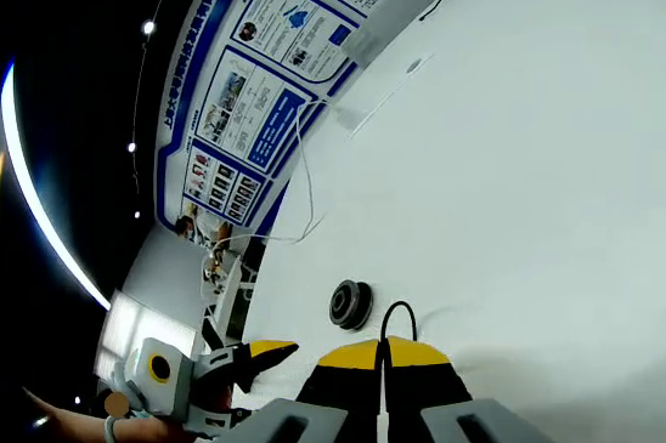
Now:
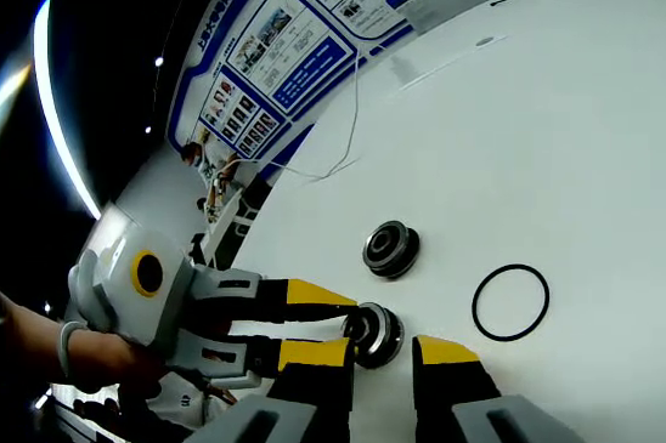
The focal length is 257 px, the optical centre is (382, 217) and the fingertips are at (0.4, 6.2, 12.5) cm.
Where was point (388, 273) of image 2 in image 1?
[352, 326]
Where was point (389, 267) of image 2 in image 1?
[350, 321]
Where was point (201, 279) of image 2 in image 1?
[197, 366]
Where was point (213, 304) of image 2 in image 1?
[208, 377]
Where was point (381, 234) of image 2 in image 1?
[338, 295]
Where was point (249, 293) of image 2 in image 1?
[229, 359]
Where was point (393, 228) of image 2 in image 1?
[345, 287]
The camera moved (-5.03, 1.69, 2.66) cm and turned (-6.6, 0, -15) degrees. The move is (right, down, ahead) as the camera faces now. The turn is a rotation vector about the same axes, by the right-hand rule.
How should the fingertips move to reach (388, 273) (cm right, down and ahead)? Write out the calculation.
Match in image 1: (352, 326)
Lens distortion: too large to triangulate
Estimated depth ≈ 18.3 cm
Right of the camera = (x − centre x) × depth ÷ focal length = (388 − 382) × 18.3 ÷ 257 = 0.4 cm
Down from the camera = (y − centre y) × depth ÷ focal length = (273 − 217) × 18.3 ÷ 257 = 4.0 cm
Offset = (right, down, depth) − fingertips = (0.4, 4.0, 18.3) − (0.4, 6.2, 12.5) = (0.0, -2.2, 5.8) cm
Between the fingers? no
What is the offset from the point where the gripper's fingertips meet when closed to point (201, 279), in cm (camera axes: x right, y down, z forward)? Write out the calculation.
Match in image 1: (197, 366)
Lens distortion: too large to triangulate
Estimated depth ≈ 15.1 cm
Right of the camera ≈ -13.4 cm
Down from the camera ≈ 4.6 cm
Offset = (right, down, depth) − fingertips = (-13.4, 4.6, 15.1) − (0.4, 6.2, 12.5) = (-13.8, -1.6, 2.6) cm
Between the fingers? no
